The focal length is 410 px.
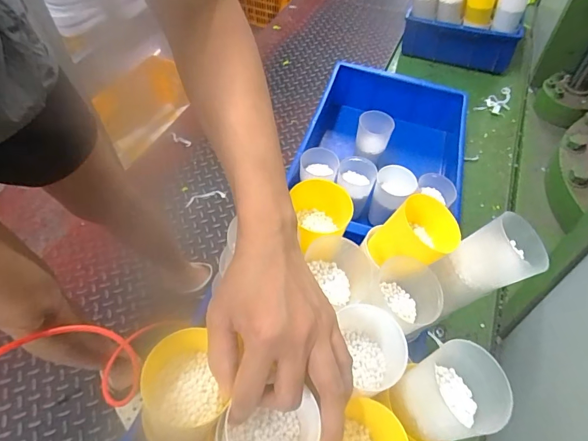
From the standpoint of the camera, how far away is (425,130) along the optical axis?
79.6 cm

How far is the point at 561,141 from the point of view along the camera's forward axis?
0.716 meters

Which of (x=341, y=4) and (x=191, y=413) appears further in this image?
(x=341, y=4)

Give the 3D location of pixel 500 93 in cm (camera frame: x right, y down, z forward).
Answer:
(49.1, -30.3, 93.0)

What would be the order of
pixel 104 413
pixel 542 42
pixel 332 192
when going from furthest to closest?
pixel 542 42 > pixel 104 413 > pixel 332 192

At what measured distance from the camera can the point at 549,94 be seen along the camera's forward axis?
81.2 centimetres

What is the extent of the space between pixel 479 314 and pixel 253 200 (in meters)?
0.461

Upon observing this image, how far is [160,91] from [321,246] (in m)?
1.940

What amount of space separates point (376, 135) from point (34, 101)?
0.506 m

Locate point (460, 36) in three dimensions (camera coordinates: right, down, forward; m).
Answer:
(0.419, -0.463, 0.978)

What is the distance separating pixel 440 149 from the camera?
30.25 inches

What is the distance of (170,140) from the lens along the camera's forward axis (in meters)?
1.439

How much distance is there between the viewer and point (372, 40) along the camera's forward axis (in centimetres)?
194.2

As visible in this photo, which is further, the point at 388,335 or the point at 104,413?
the point at 104,413

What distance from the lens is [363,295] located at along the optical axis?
0.356m

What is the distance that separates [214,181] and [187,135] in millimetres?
241

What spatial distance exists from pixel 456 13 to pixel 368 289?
88.6 cm

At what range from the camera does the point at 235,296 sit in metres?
0.283

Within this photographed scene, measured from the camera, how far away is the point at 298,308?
0.276 m

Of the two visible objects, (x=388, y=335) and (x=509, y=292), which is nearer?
(x=388, y=335)

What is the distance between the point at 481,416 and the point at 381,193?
37.4cm

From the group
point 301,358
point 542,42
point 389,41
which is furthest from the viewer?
point 389,41

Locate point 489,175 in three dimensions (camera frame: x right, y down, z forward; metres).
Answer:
(0.386, -0.088, 0.779)
